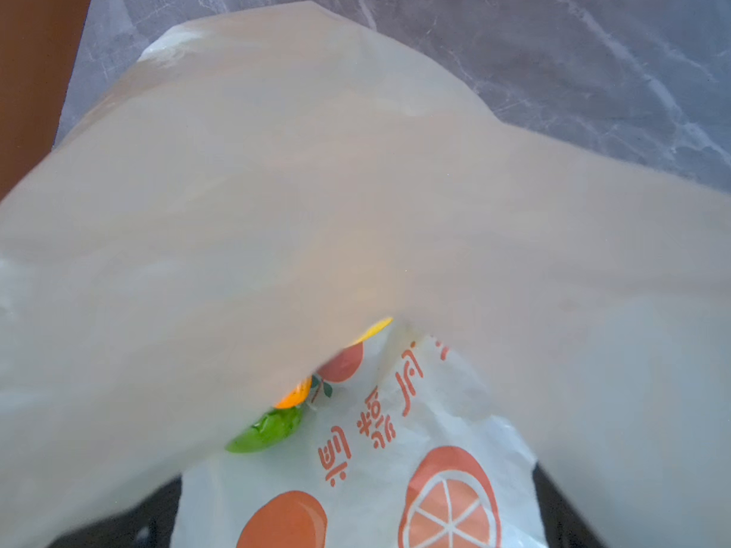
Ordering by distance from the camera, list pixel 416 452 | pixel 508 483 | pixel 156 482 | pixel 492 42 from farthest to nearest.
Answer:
pixel 492 42
pixel 416 452
pixel 156 482
pixel 508 483

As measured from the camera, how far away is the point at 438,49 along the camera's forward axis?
0.271 metres

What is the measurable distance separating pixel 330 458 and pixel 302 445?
0.94 inches

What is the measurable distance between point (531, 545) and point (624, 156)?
0.220 metres

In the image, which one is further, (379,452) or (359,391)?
(359,391)

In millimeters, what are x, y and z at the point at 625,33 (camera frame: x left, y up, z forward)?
(-156, 135, 230)

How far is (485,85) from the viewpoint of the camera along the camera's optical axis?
0.260 meters

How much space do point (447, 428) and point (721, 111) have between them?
0.725ft

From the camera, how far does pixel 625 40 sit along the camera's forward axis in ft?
0.756

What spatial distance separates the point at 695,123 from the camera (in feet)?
0.718

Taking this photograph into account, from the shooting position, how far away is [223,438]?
212 mm

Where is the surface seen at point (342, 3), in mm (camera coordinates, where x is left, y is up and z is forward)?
(18, 200, 298)

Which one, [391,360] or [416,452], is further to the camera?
[391,360]

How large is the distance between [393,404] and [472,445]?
5.5 centimetres

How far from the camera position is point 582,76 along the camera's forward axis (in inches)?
9.39

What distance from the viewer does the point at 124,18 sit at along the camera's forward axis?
0.390 metres

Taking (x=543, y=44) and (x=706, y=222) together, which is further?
(x=543, y=44)

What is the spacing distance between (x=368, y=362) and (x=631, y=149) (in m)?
0.203

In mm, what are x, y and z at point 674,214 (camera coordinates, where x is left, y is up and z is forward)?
(-170, 32, 221)

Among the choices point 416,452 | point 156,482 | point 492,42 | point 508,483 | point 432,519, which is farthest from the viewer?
point 492,42

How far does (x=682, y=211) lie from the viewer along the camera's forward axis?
8.66 inches

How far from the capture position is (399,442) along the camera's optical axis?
0.783 ft

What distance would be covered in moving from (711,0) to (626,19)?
0.041 metres
